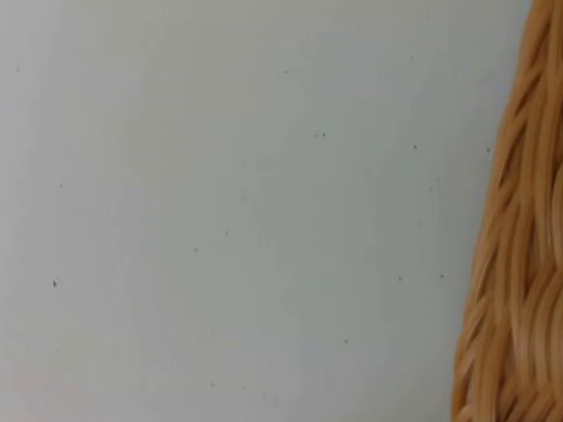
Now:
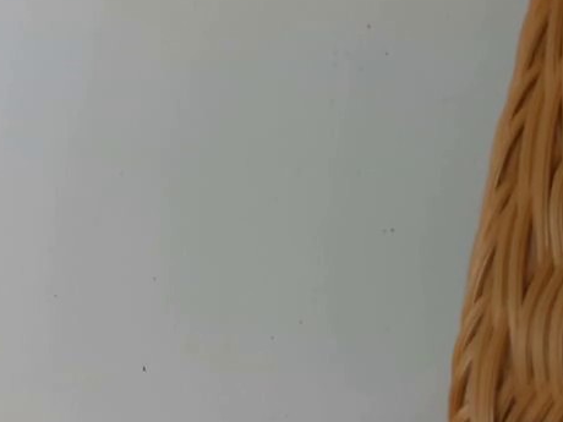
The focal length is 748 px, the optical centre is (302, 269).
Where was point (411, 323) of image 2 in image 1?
[342, 231]
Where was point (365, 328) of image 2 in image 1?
[293, 236]
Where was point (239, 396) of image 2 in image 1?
[158, 310]
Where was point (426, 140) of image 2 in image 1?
[355, 34]
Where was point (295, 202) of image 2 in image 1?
[213, 101]
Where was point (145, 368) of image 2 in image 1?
[52, 282]
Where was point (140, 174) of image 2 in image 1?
[35, 67]
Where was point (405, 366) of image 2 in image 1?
[336, 275]
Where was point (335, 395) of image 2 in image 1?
[263, 307]
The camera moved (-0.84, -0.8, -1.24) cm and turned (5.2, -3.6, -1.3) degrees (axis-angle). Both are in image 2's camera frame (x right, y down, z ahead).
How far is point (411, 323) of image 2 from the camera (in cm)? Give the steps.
Same point in image 1: (342, 231)
Lens distortion: small
Corrected for the turn = (342, 231) rotated by (-5.2, 3.6, 1.3) degrees = (389, 300)
Parallax in y = 300 − 323 = -23 px
Pixels from centre = 300 − 269 = 31 px
Depth = (focal length × move down − pixels from centre × move ahead) / parallax = (748 × (-0.8) − 31 × (-1.24)) / (-23) = (-598.4 − (-38.44)) / (-23) = -559.96 / (-23) = 24.3 cm
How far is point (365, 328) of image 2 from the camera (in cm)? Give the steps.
Same point in image 1: (293, 236)
Lens distortion: small
Corrected for the turn = (293, 236) rotated by (-5.2, 3.6, 1.3) degrees = (340, 304)
Parallax in x = 340 − 365 = -25 px
Pixels from centre = 340 − 302 = 38 px
Depth = (focal length × move right − pixels from centre × move ahead) / parallax = (748 × (-0.84) − 38 × (-1.24)) / (-25) = (-628.32 − (-47.12)) / (-25) = -581.2 / (-25) = 23.2 cm
